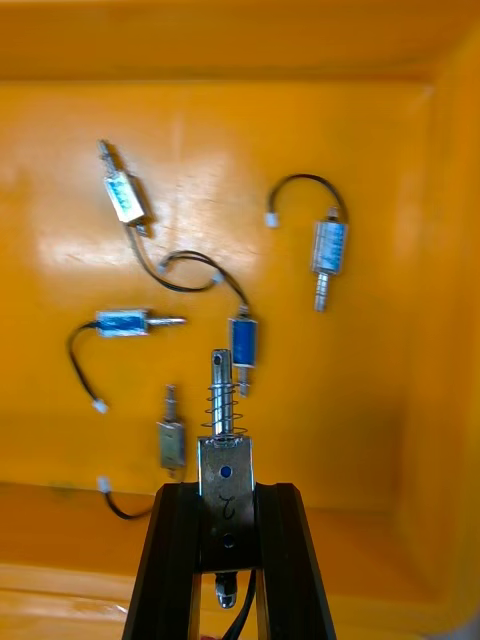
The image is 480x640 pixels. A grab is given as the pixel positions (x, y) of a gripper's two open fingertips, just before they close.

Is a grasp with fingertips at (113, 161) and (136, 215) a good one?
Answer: No

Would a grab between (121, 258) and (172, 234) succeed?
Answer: No

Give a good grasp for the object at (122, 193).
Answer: [[99, 201], [150, 175]]

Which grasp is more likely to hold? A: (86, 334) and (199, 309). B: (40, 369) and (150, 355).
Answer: A

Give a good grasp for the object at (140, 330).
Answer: [[143, 293], [145, 348]]

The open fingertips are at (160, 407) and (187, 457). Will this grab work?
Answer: No

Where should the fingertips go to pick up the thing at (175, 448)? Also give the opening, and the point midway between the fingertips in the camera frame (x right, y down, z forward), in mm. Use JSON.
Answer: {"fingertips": [[146, 431], [202, 433]], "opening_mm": 38, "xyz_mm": [-37, 80, 259]}

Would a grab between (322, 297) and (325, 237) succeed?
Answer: No

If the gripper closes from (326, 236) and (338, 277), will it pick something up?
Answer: No

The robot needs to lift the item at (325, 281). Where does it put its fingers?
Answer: [[294, 262], [353, 272]]

